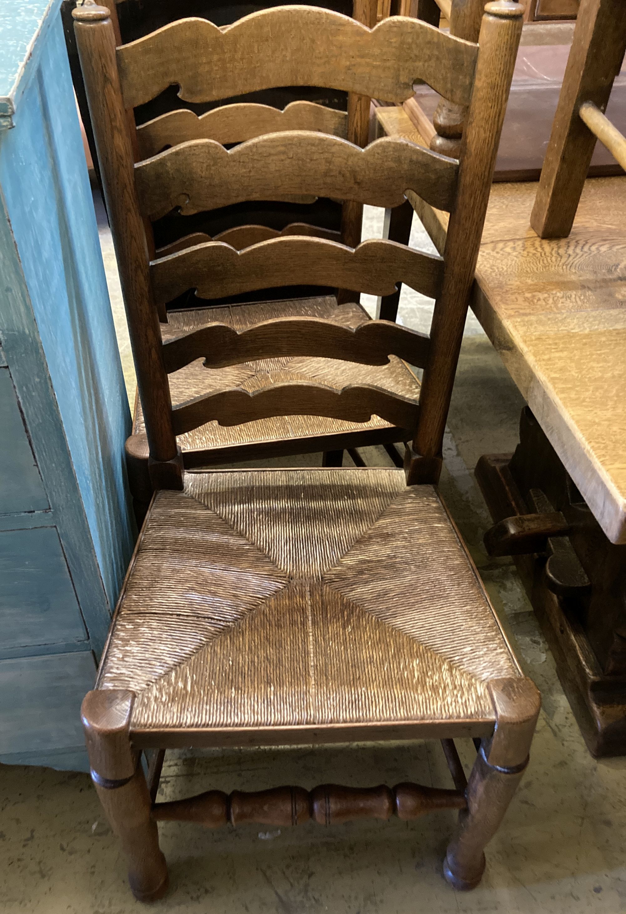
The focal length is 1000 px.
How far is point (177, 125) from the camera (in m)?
1.422
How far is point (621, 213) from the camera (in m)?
1.444
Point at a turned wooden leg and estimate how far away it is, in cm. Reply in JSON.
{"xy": [493, 780], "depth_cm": 118.5}
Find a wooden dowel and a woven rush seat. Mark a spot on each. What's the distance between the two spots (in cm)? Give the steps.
Wooden dowel: pixel (309, 803), depth ≈ 125.2 cm
Woven rush seat: pixel (301, 608), depth ≈ 124.8 cm
Difference across the image ≈ 24.4 cm
Depth difference = 125.2 − 124.8 = 0.4 cm
Total distance = √(difference across the image² + depth difference²) = √(24.4² + 0.4²) = 24.4 cm
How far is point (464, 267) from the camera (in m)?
1.227
